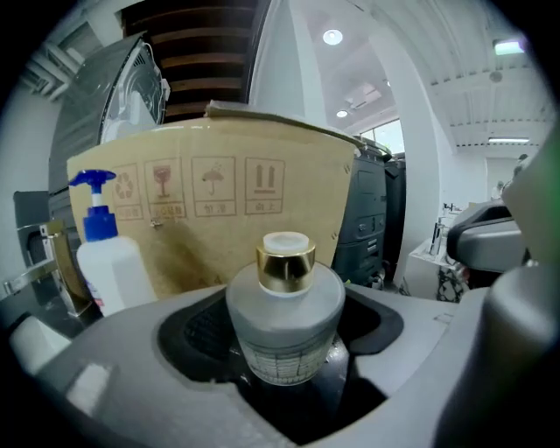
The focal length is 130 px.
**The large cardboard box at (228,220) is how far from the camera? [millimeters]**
161 mm

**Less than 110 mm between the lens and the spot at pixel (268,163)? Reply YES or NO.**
NO

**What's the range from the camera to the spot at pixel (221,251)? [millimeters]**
171 mm

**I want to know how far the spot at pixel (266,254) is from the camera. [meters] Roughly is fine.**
0.07 m

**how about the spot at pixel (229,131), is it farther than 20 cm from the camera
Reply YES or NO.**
NO

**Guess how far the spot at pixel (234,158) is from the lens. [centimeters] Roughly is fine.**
14 cm

